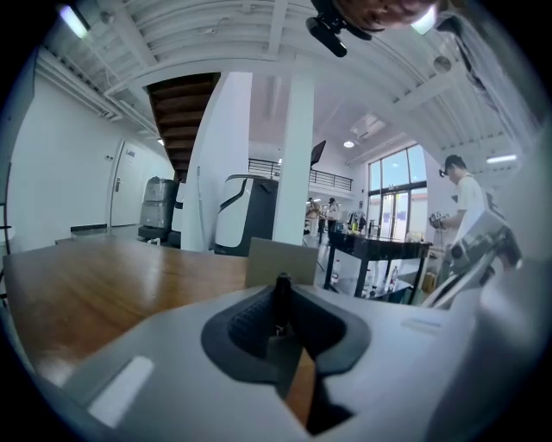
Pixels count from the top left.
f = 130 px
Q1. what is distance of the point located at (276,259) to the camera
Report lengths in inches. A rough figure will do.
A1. 6 inches

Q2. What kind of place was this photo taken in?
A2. A white indoor workshop or lab-like space

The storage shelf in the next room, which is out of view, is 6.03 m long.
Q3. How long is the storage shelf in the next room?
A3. 6.03 m

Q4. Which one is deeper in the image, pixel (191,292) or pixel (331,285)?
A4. pixel (331,285)

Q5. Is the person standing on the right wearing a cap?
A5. Yes, they are wearing a dark cap.

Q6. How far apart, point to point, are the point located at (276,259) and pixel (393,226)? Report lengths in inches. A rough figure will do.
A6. 283 inches

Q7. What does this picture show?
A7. A fisheye view from a gripper shows a wooden tabletop in a bright white room, with a staircase, a dark table and a person standing on the right.

